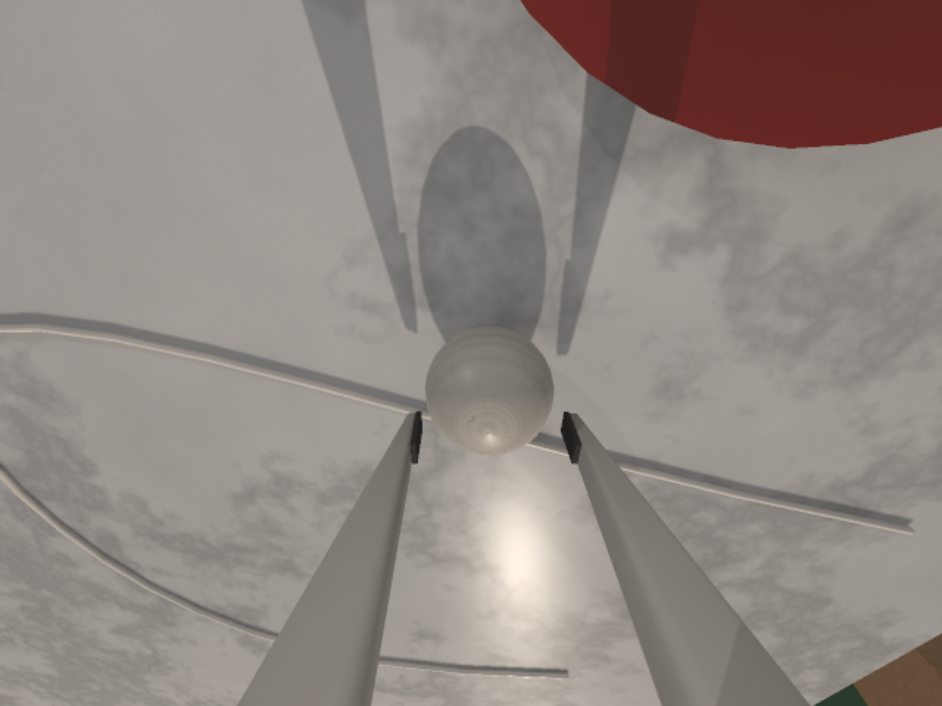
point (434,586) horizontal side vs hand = left
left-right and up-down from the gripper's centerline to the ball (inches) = 0.1 to the left, then 1.1 up
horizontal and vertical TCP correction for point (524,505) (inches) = 0.7 to the right, then 2.4 down
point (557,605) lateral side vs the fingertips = right
